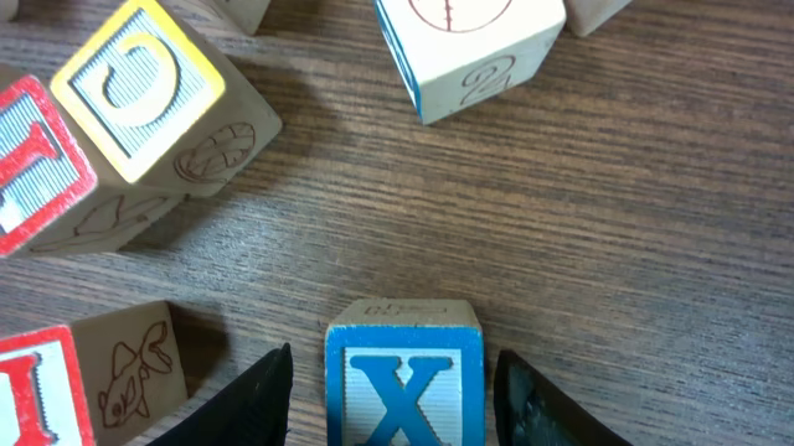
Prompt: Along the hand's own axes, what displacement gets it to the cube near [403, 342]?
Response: right by 0.2 cm, then up by 2.1 cm, then back by 1.5 cm

